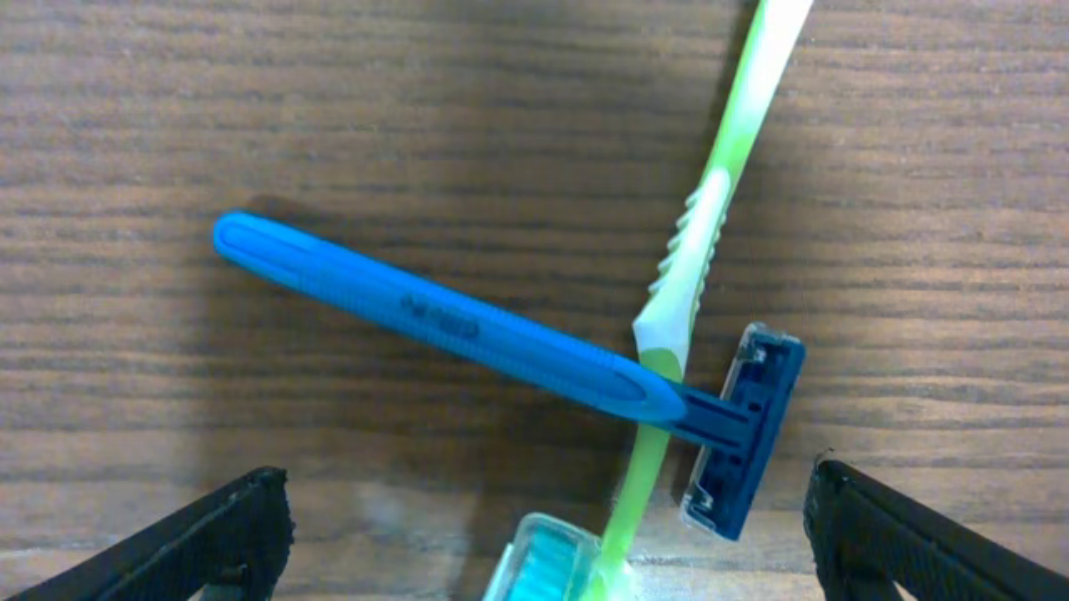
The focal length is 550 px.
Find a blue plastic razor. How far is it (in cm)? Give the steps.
Location: (732, 424)
Edges: (217, 221), (772, 443)
Size in the image = √((772 - 217)² + (443 - 221)²) = 598 px
Physical size ≈ 11.5 cm
Distance from the camera = focal length × physical size / size in the image = 550 × 11.5 / 598 = 10.6 cm
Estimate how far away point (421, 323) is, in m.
0.101
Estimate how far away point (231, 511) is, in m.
0.081
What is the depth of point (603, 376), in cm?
10.1
